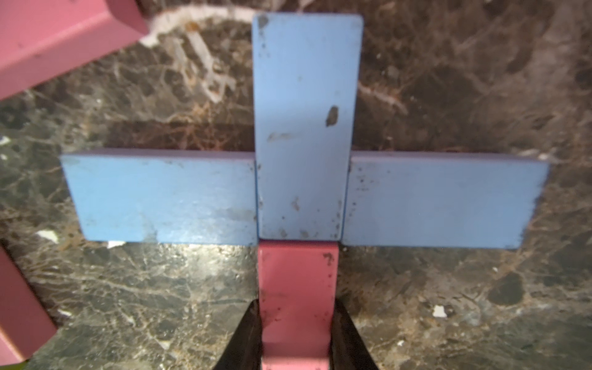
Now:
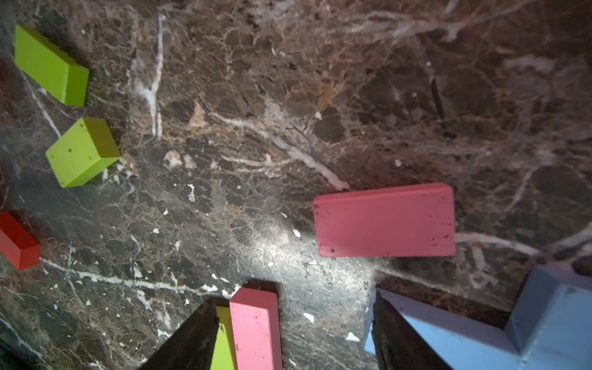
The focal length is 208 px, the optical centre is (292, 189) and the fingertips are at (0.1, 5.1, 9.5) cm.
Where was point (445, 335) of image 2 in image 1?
[161, 165]
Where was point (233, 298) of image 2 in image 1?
out of view
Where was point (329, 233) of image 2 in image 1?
out of view
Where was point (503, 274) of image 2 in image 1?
[237, 67]
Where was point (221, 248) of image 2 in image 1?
out of view
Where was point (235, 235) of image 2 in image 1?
out of view
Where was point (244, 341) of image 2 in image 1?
out of view
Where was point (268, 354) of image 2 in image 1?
out of view
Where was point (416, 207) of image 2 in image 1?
out of view
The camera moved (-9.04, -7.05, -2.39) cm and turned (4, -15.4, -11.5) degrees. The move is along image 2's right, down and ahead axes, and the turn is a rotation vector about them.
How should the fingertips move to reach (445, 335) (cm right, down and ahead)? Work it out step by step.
In image 1: (161, 165)
Lens distortion: small
With the camera's turn undone = (161, 165) rotated by (-4, 15.4, 11.5) degrees = (234, 164)
Disparity in x = 234 - 445 = -211 px
Pixels from centre = 234 - 292 = -58 px
Depth = (focal length * move right - pixels from centre * move ahead) / disparity = (208 * (-9.04) - (-58) * (-2.39)) / (-211) = (-1880.32 - 138.62) / (-211) = -2018.94 / (-211) = 9.6 cm
Right of the camera ~ 7.1 cm
Down from the camera ~ 6.2 cm
Offset = (right, down, depth) - fingertips = (7.1, 6.2, 9.6) - (0.1, 5.1, 9.5) = (7.0, 1.1, 0.1) cm
Would closing now pinch that exact spot? no
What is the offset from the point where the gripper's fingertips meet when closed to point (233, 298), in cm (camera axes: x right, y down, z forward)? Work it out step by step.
In image 1: out of view, so can't triangulate
Depth ~ 13.8 cm
Right of the camera ~ -4.0 cm
Down from the camera ~ 6.7 cm
Offset = (right, down, depth) - fingertips = (-4.0, 6.7, 13.8) - (0.1, 5.1, 9.5) = (-4.1, 1.6, 4.3) cm
Would closing now pinch that exact spot? no
